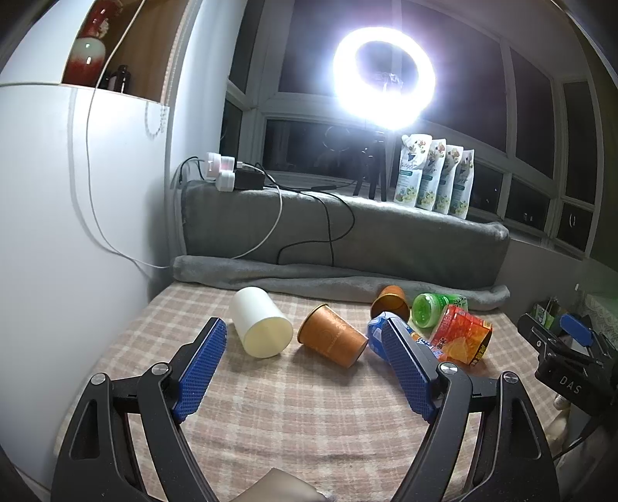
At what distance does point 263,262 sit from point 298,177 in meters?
0.831

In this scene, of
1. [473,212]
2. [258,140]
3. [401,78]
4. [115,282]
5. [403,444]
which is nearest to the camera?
[403,444]

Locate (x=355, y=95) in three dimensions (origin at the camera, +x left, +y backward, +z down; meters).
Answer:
(-0.120, -0.462, -0.383)

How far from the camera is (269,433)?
0.202m

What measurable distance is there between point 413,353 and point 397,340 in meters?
0.015

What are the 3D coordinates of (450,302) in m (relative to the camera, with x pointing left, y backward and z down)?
(-0.285, -0.397, 0.088)

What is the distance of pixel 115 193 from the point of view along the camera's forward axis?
1.009ft

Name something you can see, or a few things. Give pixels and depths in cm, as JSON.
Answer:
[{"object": "white cup", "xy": [260, 323], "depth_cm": 28.9}, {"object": "desk", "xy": [294, 417], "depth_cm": 22.7}, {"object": "brown paper cup", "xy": [333, 341], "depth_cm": 30.2}]

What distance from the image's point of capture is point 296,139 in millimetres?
1163

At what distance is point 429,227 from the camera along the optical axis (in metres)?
0.473

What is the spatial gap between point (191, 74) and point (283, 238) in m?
0.487

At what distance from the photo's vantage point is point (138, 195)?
0.375 metres

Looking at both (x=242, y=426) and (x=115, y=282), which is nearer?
(x=242, y=426)

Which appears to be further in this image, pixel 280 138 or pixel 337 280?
pixel 280 138

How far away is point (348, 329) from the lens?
31.1 cm

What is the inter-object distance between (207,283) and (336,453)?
397mm

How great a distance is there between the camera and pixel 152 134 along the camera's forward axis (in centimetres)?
36.9

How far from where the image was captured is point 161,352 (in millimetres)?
281
